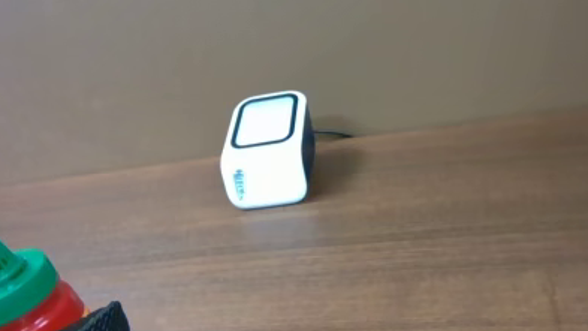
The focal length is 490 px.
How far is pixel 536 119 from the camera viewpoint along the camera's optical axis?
1.785ft

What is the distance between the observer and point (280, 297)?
0.39m

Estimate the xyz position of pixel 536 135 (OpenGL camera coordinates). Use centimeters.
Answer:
(27.0, 3.3, -50.9)

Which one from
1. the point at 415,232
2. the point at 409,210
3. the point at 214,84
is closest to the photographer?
the point at 415,232

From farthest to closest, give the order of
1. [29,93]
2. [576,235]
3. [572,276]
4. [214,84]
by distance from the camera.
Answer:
1. [29,93]
2. [214,84]
3. [576,235]
4. [572,276]

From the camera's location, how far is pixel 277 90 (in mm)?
626

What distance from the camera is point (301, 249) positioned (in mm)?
444

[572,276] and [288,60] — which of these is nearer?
[572,276]

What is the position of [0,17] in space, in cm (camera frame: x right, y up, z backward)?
(-37.0, 19.0, -67.0)

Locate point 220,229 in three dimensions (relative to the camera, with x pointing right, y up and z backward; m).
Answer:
(-0.072, -0.065, -0.513)

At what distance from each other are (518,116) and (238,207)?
1.143ft

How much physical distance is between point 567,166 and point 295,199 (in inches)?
10.85

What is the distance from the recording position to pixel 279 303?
38.9cm

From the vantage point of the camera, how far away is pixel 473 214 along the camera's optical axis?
417mm

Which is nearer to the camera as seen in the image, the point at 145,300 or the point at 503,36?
the point at 145,300

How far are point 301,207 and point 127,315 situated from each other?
0.18 m

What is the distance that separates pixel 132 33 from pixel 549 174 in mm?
518

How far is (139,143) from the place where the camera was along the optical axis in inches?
28.16

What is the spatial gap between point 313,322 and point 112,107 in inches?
18.40

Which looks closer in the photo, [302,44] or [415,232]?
[415,232]

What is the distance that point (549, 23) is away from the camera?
0.51 meters

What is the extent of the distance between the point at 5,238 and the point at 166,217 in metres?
0.21

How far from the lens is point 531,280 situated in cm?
32.9
